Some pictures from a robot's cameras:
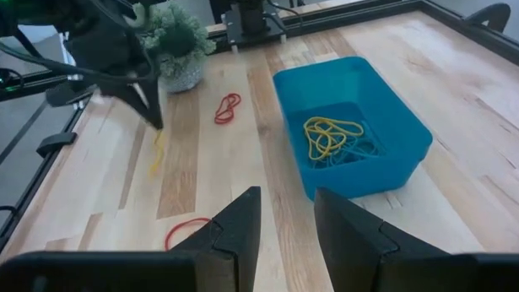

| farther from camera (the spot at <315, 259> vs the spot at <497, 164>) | spot at <497, 164> |
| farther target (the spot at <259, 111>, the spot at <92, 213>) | spot at <259, 111> |
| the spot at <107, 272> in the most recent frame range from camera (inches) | 1.4 |
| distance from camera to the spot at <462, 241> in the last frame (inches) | 9.5 |
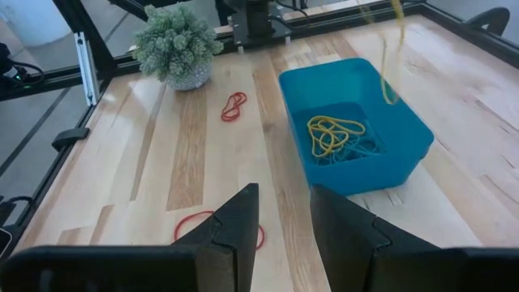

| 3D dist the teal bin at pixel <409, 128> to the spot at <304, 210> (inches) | 5.6 |
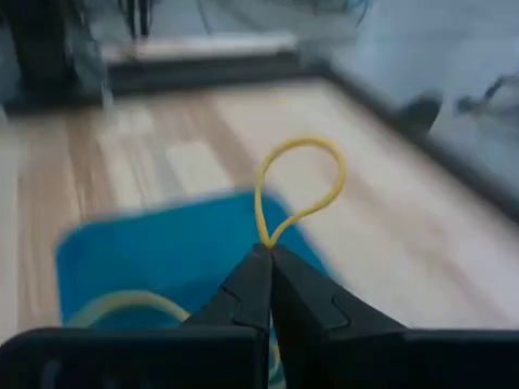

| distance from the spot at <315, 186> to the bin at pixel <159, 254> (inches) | 7.0 |
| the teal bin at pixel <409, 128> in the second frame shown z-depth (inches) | 11.0 |
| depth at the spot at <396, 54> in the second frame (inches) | 19.3 |
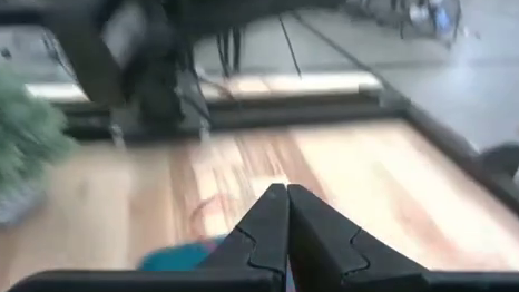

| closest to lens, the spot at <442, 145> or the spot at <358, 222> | spot at <358, 222> |
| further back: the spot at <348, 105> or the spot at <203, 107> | spot at <348, 105> |
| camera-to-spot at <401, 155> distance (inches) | 18.9 |
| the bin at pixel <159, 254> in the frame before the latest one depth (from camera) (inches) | 8.4 |
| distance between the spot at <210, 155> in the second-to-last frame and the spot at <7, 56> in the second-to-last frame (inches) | 9.8 |
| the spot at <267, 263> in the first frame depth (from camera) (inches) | 10.2 |
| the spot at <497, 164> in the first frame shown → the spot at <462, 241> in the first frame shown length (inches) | 4.4 |
